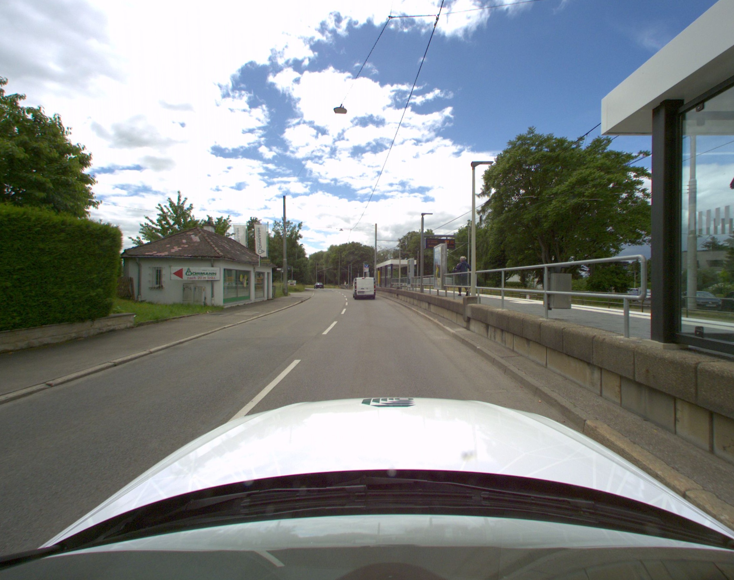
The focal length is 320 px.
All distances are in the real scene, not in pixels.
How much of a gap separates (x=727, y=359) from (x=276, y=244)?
6458 cm

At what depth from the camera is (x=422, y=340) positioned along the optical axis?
817 cm

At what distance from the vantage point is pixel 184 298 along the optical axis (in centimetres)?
1610

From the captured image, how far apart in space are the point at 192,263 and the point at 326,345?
473 inches

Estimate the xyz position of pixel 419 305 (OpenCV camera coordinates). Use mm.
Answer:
(2925, 836, 17338)

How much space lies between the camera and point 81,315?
837 centimetres

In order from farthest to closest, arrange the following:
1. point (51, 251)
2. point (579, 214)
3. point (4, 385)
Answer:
point (579, 214) > point (51, 251) > point (4, 385)

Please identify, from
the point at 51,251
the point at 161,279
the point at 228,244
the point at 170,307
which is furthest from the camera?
the point at 228,244

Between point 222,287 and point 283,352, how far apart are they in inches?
447

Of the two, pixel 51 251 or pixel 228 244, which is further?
pixel 228 244

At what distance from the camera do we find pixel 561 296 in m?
4.89

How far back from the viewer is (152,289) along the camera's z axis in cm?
1646

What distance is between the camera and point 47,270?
24.3 feet

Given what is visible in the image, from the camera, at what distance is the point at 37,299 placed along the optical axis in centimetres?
732

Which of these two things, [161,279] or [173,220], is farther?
[173,220]

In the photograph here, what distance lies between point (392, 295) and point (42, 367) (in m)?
24.3

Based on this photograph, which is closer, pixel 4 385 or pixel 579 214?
pixel 4 385

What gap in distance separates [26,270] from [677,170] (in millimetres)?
10911

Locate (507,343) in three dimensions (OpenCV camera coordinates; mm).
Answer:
(2857, 1067, 6265)

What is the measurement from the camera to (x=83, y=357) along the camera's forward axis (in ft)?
22.8

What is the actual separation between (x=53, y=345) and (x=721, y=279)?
77.8 meters

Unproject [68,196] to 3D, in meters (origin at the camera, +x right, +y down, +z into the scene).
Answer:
(-9.34, -2.90, 10.35)

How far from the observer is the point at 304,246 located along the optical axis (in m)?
63.0
